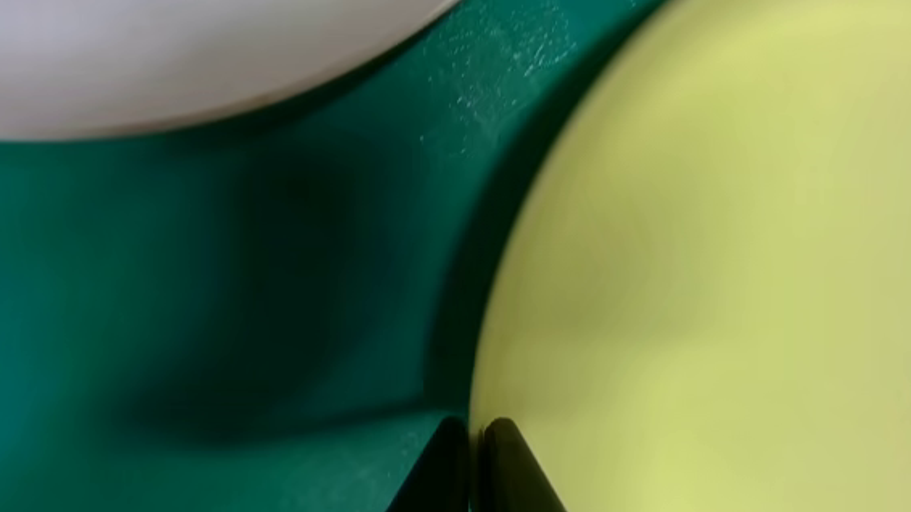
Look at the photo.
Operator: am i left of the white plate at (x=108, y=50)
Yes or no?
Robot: no
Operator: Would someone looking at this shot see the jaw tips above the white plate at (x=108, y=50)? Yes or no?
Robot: no
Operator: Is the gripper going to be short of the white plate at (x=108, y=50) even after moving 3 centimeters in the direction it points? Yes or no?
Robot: no
